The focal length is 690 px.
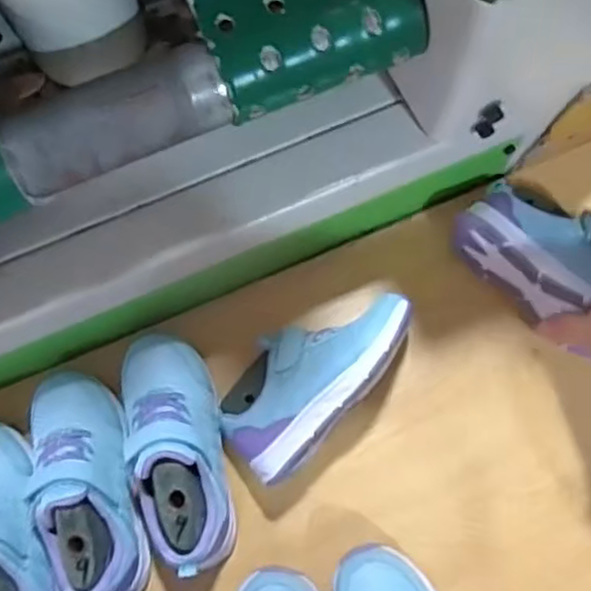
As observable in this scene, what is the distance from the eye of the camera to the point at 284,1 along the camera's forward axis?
1.378ft

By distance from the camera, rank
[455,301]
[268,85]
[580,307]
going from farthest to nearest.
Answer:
[455,301], [580,307], [268,85]

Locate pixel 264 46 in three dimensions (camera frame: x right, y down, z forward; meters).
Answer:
(-0.020, -0.156, 0.413)

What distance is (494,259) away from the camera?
591 millimetres

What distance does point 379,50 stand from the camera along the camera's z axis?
0.434m

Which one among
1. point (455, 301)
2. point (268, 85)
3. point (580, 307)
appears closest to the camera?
point (268, 85)

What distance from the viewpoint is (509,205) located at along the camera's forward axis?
59.3 centimetres

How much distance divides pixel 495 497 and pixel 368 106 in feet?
1.084

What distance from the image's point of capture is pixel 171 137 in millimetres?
427

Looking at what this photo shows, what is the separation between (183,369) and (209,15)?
0.282 m

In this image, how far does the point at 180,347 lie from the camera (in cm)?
57.7

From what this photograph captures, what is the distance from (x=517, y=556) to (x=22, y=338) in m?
0.423

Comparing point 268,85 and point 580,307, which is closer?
point 268,85

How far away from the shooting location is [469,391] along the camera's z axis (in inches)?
23.67

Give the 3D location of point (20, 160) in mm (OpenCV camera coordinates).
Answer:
(-165, -82, 397)

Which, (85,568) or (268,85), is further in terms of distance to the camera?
(85,568)

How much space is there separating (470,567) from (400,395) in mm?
140

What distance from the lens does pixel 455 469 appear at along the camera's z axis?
1.935ft

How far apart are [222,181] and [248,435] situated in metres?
0.199

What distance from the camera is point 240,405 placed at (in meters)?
0.562

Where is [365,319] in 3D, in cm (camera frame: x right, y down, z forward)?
(5.5, 1.7, 56.0)

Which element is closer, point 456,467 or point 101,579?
point 101,579

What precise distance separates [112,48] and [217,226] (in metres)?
0.166
